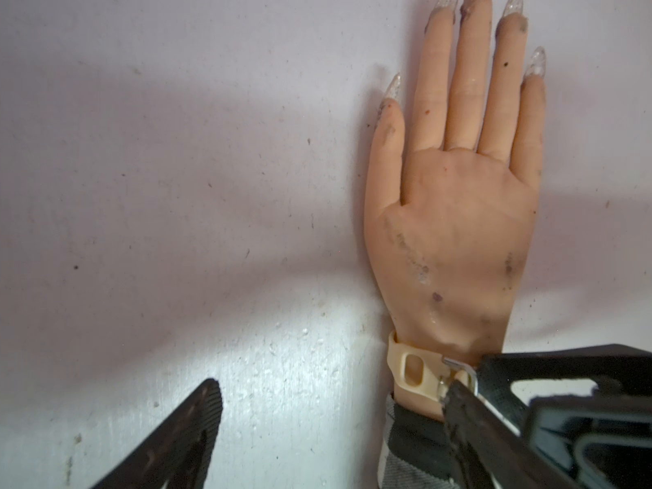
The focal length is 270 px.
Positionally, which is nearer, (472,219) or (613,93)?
(472,219)

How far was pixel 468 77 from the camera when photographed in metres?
0.139

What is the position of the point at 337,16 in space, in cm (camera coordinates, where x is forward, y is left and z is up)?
(13.0, -0.5, 10.3)

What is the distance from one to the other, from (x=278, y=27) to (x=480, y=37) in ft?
0.339

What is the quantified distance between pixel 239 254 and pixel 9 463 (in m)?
0.101

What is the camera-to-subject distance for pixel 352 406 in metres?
0.156

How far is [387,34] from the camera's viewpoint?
14.3cm

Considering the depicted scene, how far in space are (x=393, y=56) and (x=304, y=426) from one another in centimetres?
18.9

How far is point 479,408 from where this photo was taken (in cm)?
7.9

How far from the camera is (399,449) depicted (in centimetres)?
14.0

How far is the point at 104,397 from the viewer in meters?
0.106

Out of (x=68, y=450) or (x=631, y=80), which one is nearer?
(x=68, y=450)

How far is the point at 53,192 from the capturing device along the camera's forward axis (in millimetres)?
94

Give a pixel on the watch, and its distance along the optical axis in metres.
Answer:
[414,372], 0.140 metres

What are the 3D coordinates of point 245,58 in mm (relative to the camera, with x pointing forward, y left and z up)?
(115, 34, 74)

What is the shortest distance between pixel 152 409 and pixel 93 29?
0.135 meters

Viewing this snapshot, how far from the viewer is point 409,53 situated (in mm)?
149

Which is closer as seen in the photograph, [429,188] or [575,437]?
[575,437]
